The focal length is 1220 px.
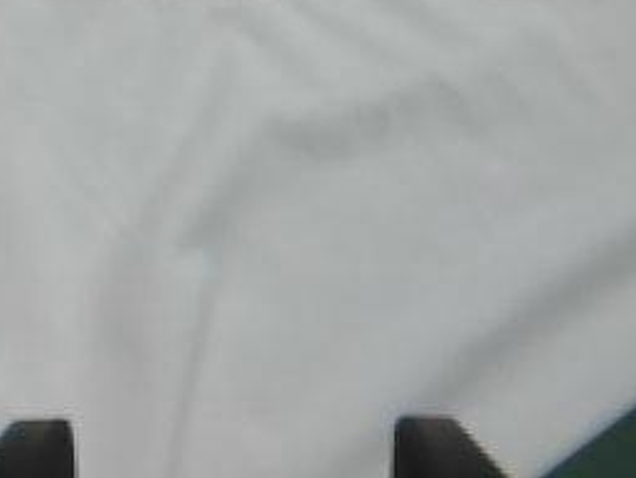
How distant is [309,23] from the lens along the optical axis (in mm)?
425

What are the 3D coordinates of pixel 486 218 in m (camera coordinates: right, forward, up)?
(0.058, 0.423, 0.007)

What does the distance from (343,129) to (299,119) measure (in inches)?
0.62

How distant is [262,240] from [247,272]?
1.2 cm

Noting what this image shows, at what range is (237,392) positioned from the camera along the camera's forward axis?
1.249 ft

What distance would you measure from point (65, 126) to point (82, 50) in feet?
0.09

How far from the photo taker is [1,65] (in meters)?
0.39

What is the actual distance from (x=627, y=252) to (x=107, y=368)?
0.19m

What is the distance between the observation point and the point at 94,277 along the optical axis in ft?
1.23

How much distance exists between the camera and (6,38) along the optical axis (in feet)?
1.28

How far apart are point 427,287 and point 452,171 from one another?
44 millimetres

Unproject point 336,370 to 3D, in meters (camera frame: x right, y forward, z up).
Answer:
(0.006, 0.392, -0.042)

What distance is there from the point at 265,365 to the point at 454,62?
0.433 ft

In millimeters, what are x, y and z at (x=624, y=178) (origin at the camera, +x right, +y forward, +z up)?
(108, 441, 22)

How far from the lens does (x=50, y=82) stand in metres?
0.39

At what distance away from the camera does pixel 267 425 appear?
0.38 meters

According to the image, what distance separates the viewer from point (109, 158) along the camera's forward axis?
390 mm

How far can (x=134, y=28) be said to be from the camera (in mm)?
406
